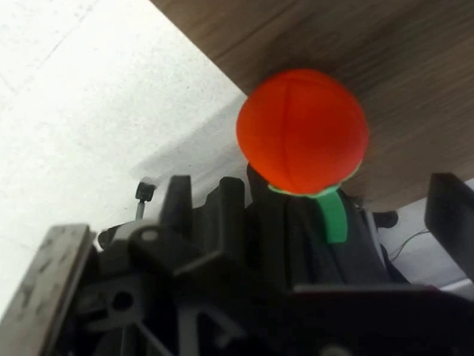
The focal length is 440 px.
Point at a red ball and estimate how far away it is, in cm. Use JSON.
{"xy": [302, 129], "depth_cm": 17.0}
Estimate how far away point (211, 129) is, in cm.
120.0
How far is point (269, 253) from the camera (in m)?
0.854
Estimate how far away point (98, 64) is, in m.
1.046
